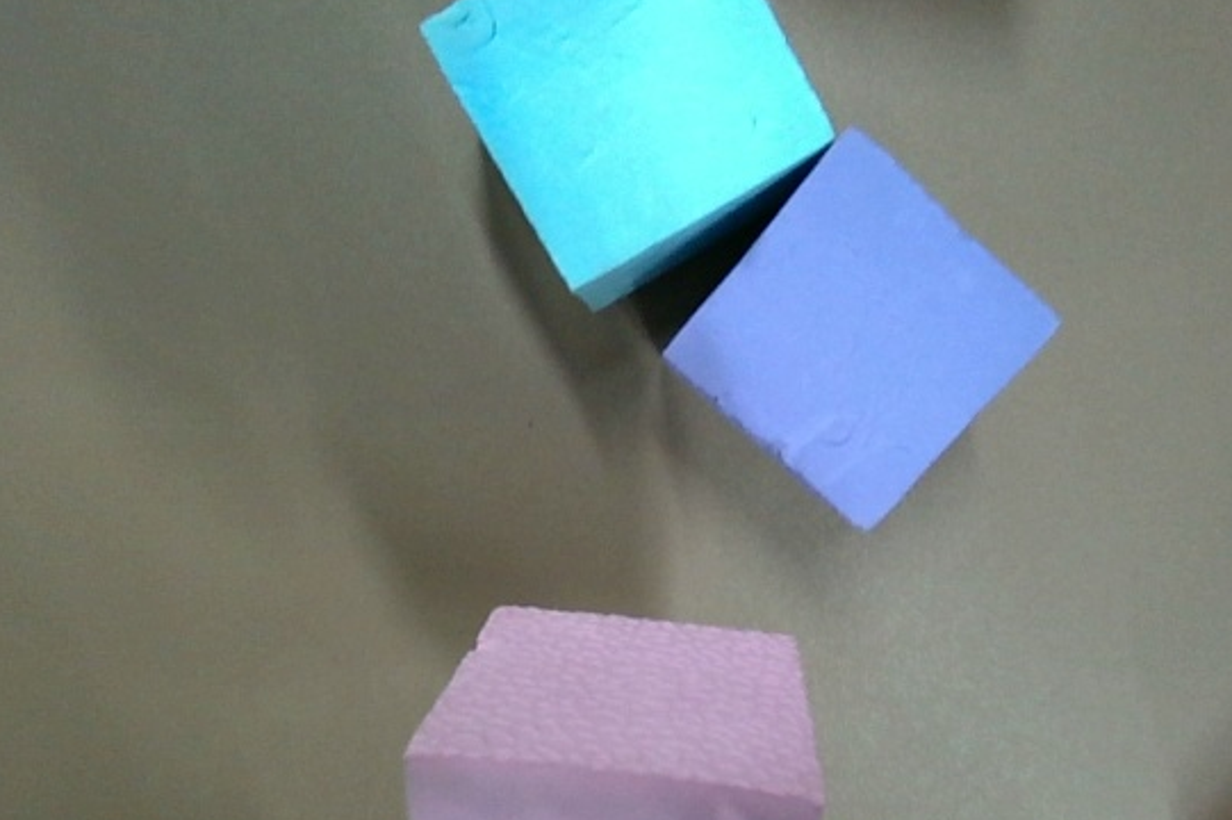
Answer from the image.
Planning a pinch grasp: is the purple block at (859, 338) narrower than the 1 inch finger gap?
no
Say how far the purple block at (859, 338) is from the pale pink block at (616, 773). Measure in inches.
approximately 4.1 inches
What distance separates the pale pink block at (616, 773) from the camera (inches)?
approximately 4.8 inches
What distance separates the purple block at (859, 338) from the camera (inches)?
approximately 7.1 inches
